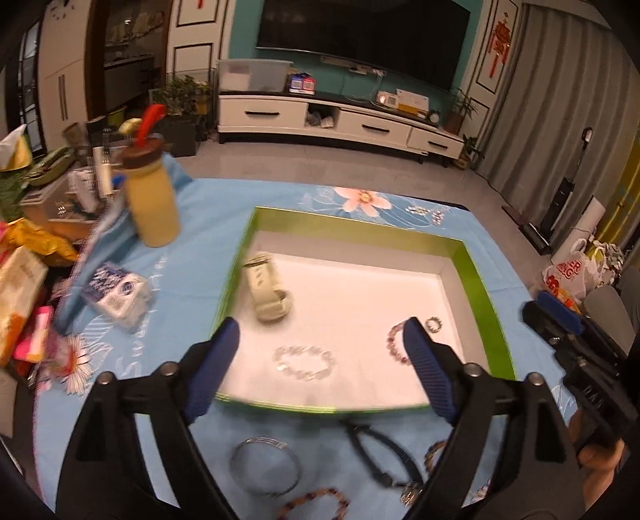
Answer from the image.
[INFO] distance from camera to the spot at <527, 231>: 148 centimetres
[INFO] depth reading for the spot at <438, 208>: 50 centimetres
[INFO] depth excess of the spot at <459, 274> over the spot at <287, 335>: 5 centimetres
